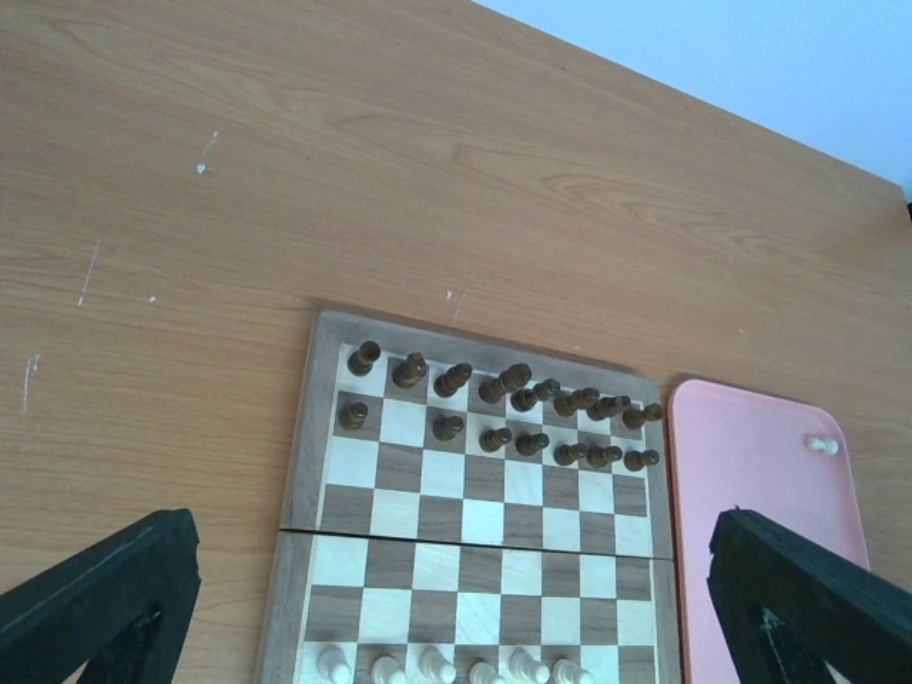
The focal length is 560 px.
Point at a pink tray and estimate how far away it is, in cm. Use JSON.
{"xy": [738, 452], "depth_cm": 50.6}
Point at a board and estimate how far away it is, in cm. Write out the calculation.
Location: (381, 485)
Opposite edges: (469, 338), (469, 653)
Size in the image = 653 - 338 = 315 px
True size ≈ 20.8 cm
Depth = focal length × true size / size in the image = 560 × 20.8 / 315 = 37.0 cm
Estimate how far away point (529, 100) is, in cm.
55.6
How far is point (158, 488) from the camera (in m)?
0.328
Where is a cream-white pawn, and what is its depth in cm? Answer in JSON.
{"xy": [331, 661], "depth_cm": 30.7}
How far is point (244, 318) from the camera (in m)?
0.379
